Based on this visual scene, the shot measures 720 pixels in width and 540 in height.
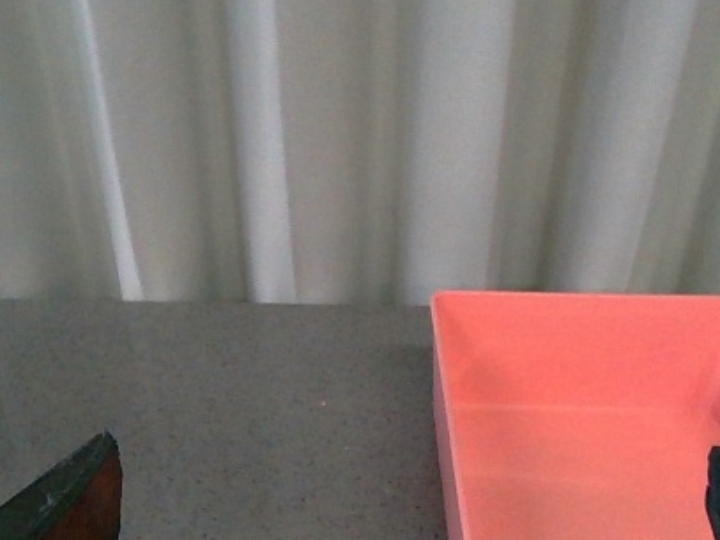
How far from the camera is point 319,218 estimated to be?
0.68 metres

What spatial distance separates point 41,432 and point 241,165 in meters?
0.30

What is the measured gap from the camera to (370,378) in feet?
1.98

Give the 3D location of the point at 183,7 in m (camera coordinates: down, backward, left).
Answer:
(-0.229, -0.620, 0.155)

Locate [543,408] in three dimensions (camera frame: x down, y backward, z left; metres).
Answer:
(0.111, -0.565, -0.148)

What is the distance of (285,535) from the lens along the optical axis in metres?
0.45

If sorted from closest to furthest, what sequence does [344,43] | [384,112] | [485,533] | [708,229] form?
[485,533] < [344,43] < [384,112] < [708,229]

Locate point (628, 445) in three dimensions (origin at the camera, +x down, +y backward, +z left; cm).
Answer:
(13.2, -52.5, -20.1)

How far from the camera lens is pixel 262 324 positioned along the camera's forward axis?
2.235 ft

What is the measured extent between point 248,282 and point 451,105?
0.916ft

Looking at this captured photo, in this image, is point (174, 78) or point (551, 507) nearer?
point (551, 507)

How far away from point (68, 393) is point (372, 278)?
0.32 m

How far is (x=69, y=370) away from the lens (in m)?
0.61

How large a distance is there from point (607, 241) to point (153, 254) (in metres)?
0.45

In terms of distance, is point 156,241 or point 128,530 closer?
point 128,530

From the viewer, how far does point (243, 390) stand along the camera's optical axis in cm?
58.9

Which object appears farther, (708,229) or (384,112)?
(708,229)

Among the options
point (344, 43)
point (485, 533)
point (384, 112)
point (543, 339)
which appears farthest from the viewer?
point (384, 112)

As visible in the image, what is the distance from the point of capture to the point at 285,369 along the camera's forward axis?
24.21 inches

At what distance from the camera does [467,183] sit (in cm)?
65.7

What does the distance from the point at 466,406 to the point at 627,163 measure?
26.5 cm

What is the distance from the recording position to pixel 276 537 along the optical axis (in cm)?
44.9

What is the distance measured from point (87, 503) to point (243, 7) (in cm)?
57.1
